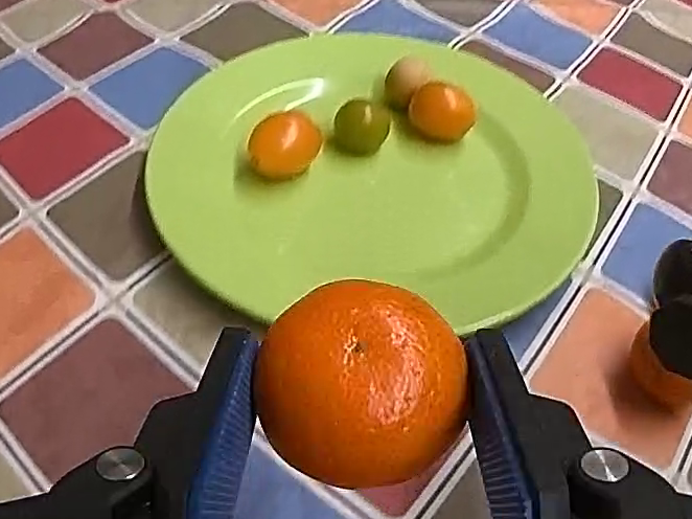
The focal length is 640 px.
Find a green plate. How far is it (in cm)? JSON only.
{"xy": [481, 223], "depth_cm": 30.1}
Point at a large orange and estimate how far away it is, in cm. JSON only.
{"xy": [359, 384], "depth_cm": 10.2}
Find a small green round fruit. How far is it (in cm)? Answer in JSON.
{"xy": [359, 125], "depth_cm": 32.3}
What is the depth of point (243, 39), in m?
0.422
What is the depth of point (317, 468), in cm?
10.3
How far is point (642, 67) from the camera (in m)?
0.435
